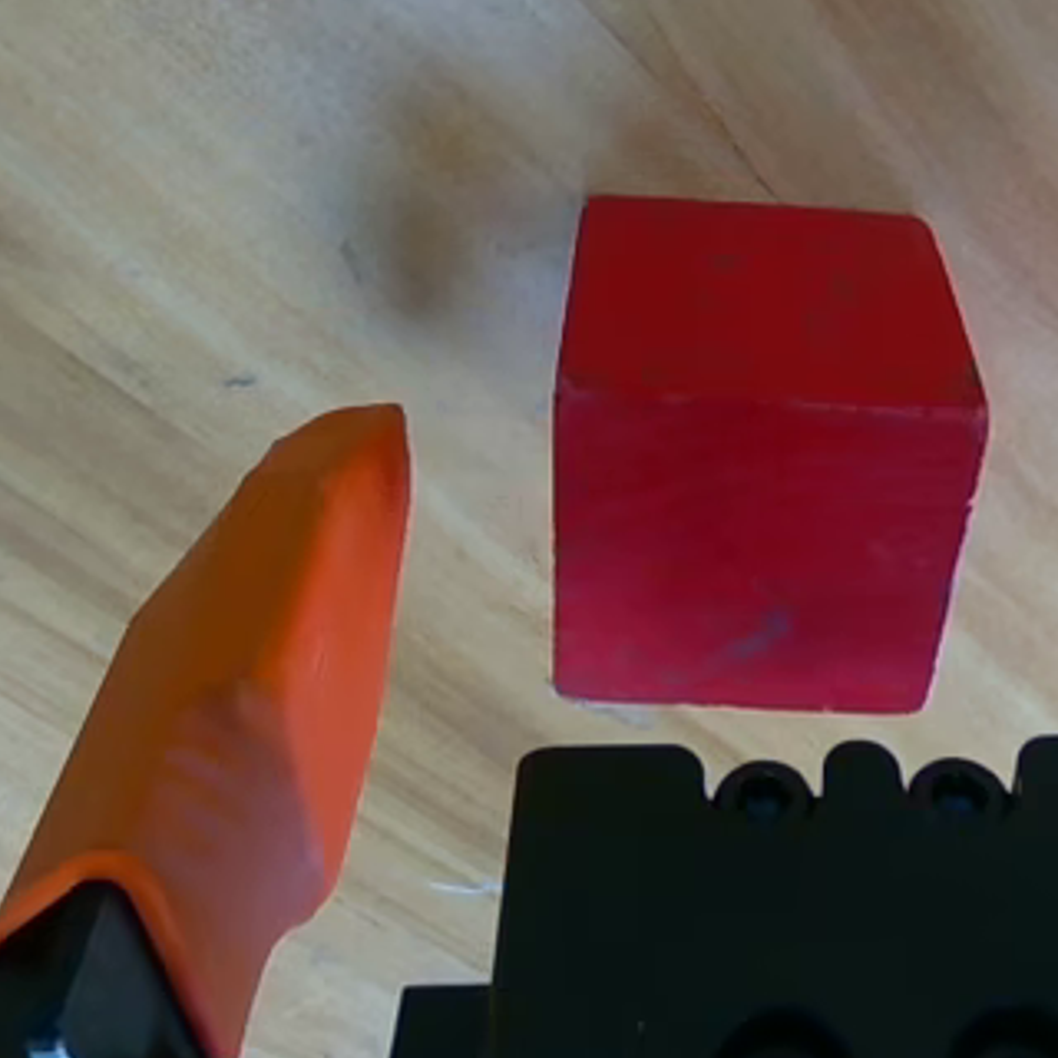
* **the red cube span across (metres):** 0.039
